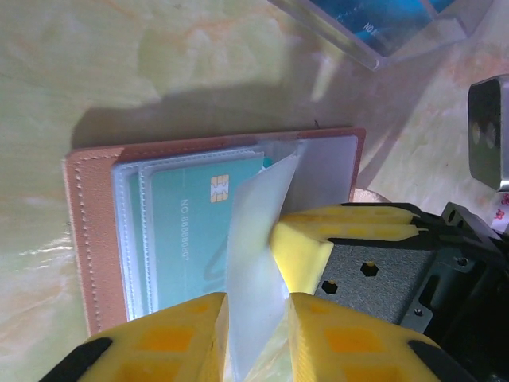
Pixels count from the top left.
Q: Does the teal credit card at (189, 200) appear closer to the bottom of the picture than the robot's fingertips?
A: no
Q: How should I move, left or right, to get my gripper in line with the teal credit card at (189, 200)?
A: left
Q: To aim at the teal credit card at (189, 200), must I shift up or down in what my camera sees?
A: up
